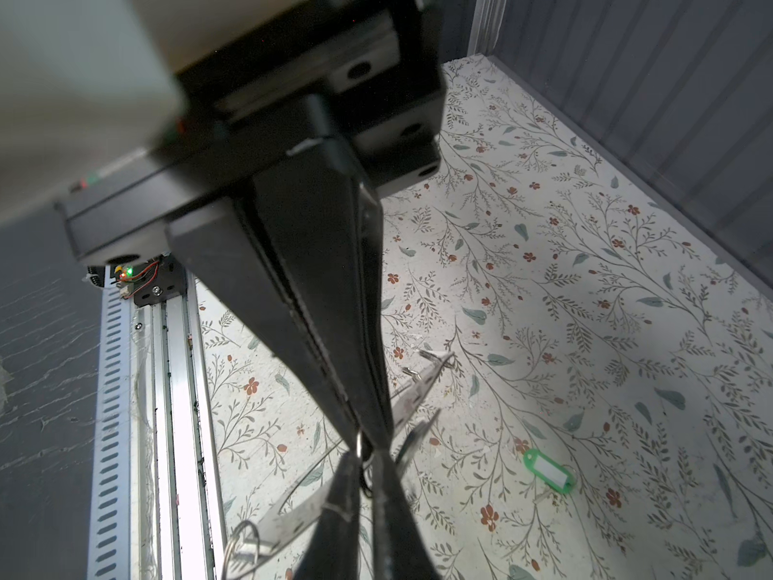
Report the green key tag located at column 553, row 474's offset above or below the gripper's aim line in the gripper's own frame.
226 mm down

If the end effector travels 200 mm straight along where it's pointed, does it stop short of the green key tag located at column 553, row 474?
Nope

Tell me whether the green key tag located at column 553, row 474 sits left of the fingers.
Nope

